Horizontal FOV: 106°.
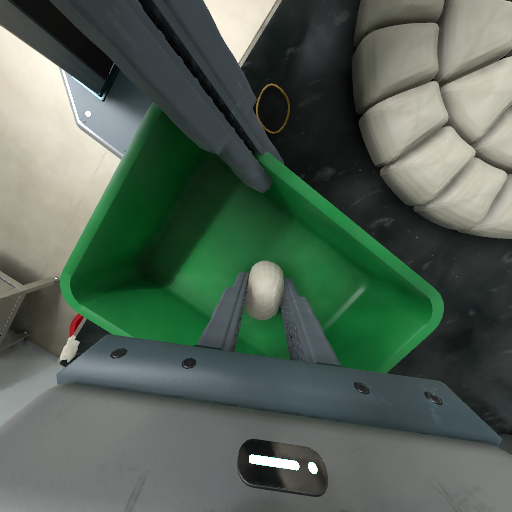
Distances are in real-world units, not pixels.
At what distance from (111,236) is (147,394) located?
5.52 inches

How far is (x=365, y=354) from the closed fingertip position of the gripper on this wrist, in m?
0.11

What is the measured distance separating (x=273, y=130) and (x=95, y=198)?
1.32 m

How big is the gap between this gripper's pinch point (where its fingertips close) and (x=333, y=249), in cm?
8.3

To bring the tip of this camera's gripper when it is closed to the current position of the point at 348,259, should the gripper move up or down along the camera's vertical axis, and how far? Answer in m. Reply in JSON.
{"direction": "up", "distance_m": 0.028}

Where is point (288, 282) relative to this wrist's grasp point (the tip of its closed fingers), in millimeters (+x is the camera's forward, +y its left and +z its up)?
(-18, -23, 6)

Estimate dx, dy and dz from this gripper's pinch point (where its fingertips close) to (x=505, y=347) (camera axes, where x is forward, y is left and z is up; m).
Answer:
(0.023, -0.288, -0.077)

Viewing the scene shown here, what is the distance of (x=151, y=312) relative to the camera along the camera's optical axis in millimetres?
182

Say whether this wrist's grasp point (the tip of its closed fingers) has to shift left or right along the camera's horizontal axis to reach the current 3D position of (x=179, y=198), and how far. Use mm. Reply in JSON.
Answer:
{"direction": "left", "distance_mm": 87}

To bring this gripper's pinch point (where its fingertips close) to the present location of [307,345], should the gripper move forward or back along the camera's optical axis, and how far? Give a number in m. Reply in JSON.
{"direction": "back", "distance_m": 0.106}

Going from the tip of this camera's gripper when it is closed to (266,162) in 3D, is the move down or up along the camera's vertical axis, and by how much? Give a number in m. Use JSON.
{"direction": "up", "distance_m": 0.091}

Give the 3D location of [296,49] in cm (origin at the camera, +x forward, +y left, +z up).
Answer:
(17.0, -3.6, 18.3)

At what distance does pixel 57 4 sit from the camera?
64mm

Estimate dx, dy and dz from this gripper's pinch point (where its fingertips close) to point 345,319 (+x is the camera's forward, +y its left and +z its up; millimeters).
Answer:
(4, -89, -38)

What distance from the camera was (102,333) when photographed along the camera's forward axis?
0.798 ft

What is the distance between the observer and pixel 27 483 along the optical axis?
0.03 meters

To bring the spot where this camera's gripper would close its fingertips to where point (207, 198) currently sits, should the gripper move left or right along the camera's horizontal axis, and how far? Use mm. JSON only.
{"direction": "left", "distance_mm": 59}

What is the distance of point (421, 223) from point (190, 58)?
0.24 meters

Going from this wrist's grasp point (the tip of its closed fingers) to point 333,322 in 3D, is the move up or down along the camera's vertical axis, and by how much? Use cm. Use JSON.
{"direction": "down", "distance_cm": 4.5}

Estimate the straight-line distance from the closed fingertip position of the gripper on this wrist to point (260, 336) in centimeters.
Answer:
7.1
